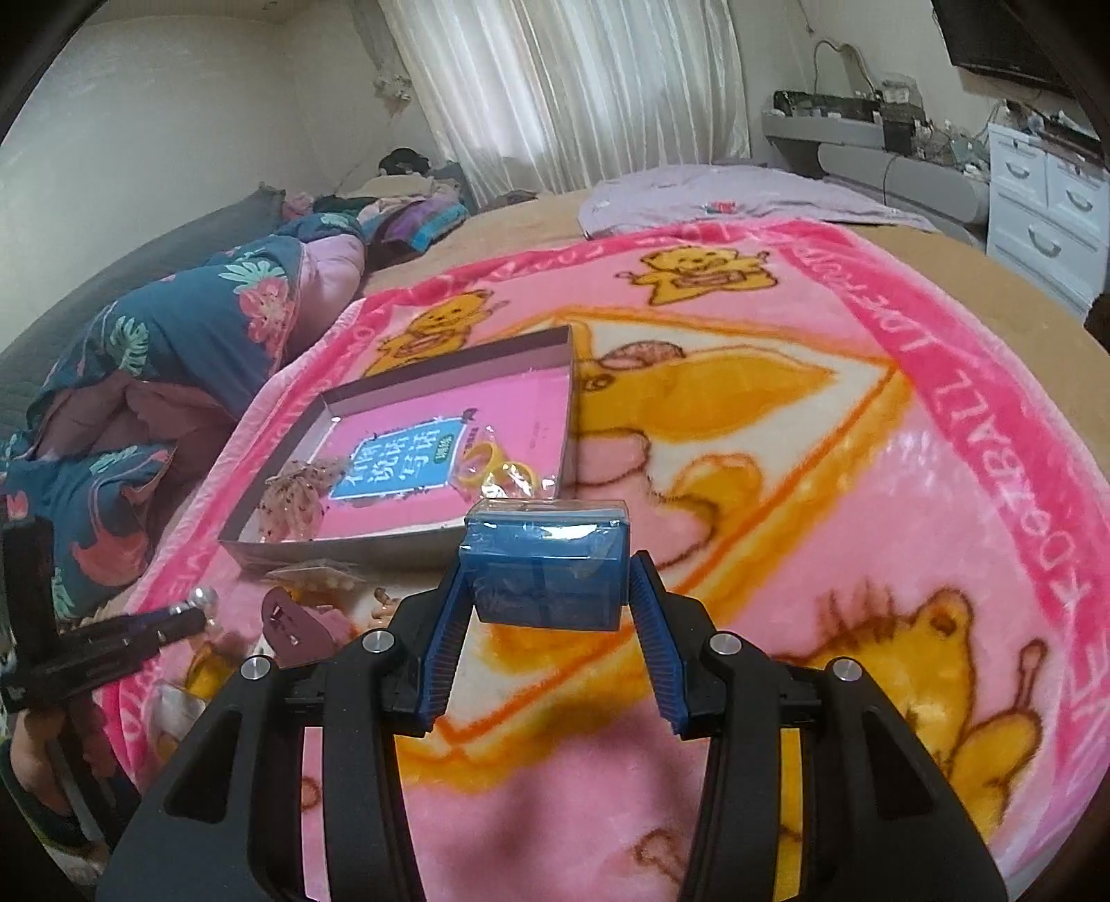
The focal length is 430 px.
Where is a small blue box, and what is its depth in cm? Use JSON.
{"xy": [549, 565], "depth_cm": 9.9}
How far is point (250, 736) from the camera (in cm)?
4.5
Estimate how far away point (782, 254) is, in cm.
48.4
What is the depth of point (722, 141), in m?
2.005
